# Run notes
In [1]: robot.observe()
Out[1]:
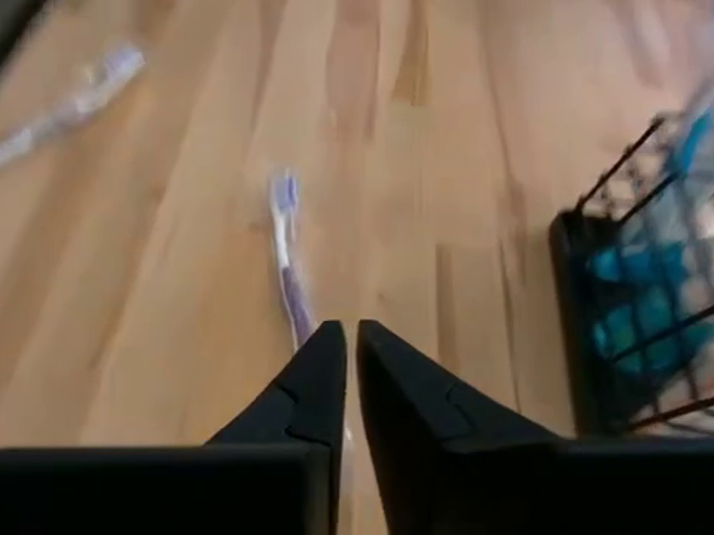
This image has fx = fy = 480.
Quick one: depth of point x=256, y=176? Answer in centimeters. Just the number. 32.4
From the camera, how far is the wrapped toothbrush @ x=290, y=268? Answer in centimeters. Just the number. 29.3
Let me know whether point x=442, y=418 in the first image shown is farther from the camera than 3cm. Yes.
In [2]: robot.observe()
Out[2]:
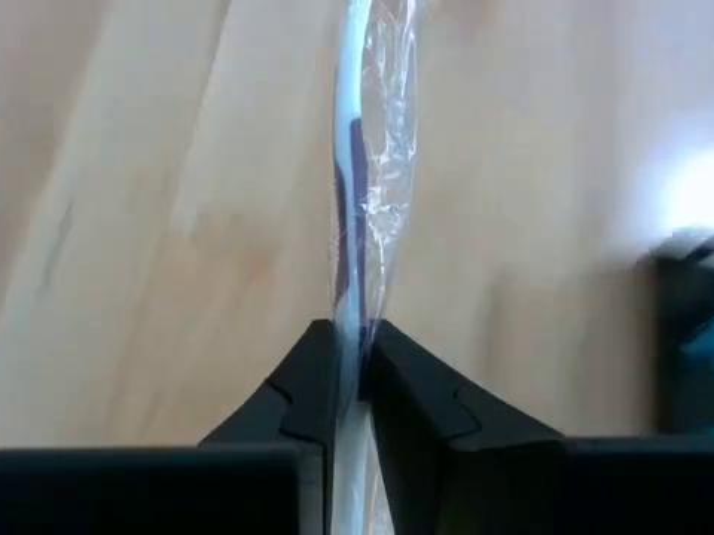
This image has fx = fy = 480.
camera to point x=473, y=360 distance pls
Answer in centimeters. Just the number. 19.7
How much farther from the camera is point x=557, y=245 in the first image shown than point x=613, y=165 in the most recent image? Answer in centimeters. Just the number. 9.7
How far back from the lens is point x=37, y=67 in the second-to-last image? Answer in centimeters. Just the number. 33.7
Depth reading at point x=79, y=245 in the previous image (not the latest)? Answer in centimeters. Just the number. 27.2
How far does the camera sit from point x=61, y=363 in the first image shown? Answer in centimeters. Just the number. 23.6
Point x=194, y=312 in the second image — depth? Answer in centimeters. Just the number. 16.9
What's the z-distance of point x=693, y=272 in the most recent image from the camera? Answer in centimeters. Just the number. 23.1
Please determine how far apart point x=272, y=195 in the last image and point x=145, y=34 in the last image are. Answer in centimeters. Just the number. 8.5
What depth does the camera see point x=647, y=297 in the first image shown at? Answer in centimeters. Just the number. 27.4
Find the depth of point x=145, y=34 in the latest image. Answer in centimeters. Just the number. 18.9
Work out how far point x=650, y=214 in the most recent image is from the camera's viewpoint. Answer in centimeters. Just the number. 24.4
